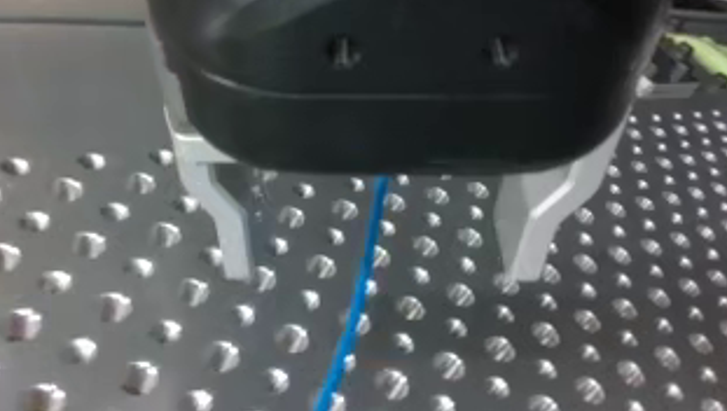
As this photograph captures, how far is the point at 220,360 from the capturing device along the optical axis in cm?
16.6

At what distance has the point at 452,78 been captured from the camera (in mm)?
82

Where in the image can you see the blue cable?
(337,367)

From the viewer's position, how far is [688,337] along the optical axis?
0.243m

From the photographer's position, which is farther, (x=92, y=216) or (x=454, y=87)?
(x=92, y=216)

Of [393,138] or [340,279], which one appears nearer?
[393,138]

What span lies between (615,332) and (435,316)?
0.065 meters

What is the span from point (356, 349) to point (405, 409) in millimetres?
20

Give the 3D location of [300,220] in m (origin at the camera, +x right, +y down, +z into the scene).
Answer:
(-0.019, 0.005, 0.212)

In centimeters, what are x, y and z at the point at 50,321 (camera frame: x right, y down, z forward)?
(-7.0, 2.6, 15.6)

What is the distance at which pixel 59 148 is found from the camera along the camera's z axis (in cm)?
19.6

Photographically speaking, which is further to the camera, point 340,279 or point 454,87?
point 340,279

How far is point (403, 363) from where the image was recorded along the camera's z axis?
187 millimetres

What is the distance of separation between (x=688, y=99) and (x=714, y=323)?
18.4 cm

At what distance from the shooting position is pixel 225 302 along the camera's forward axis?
0.587 ft

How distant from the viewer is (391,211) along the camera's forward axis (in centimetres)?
23.2

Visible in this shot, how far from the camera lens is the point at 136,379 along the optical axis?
15.4cm

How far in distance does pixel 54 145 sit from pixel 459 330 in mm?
126
